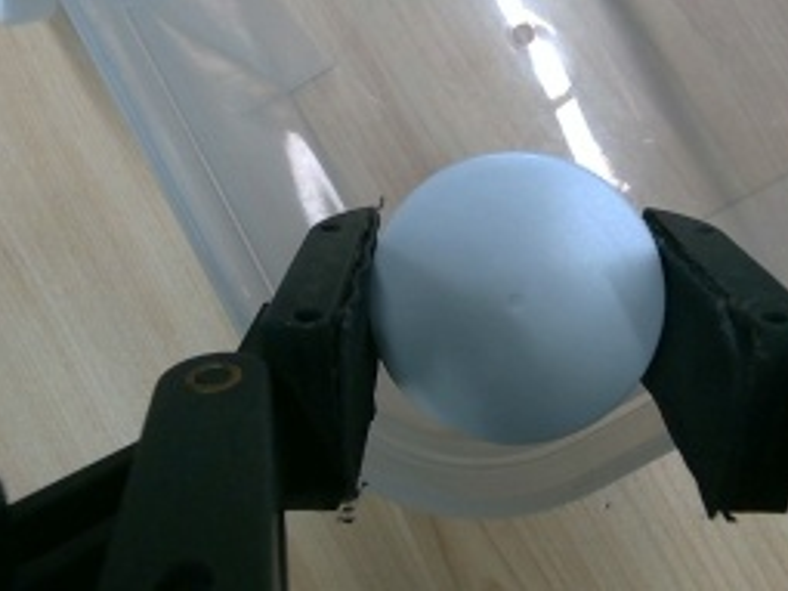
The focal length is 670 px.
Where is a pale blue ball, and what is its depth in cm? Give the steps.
Location: (514, 298)
Opposite edges: (519, 153), (519, 444)
Size in the image = 444 - 153 = 291 px
True size ≈ 3.7 cm
Depth = focal length × true size / size in the image = 670 × 3.7 / 291 = 8.5 cm
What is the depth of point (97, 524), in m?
0.064
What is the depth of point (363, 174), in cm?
19.7
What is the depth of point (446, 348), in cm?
8.4
